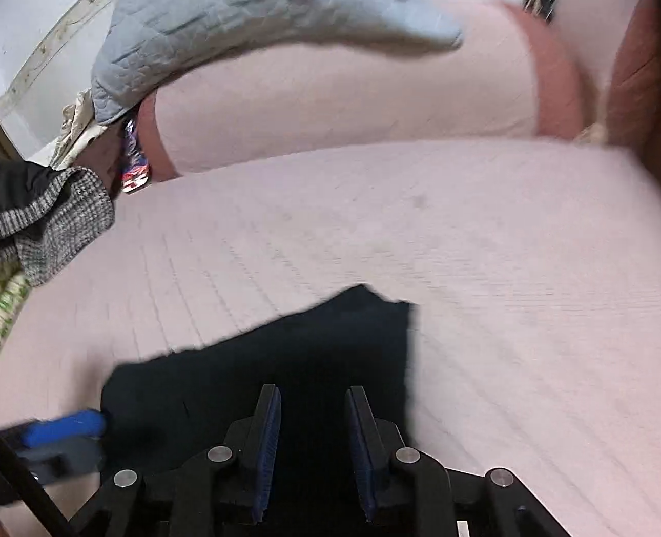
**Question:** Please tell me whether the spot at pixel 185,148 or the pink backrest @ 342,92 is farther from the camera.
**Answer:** Probably the spot at pixel 185,148.

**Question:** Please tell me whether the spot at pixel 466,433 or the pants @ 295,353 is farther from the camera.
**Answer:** Probably the pants @ 295,353.

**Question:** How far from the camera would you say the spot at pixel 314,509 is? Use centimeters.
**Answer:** Estimated at 14 cm.

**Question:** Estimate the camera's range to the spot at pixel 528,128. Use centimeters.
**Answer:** It's about 38 cm away.

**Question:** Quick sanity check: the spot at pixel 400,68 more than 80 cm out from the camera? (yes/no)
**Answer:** no

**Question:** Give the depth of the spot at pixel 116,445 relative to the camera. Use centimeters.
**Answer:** Looks like 18 cm.

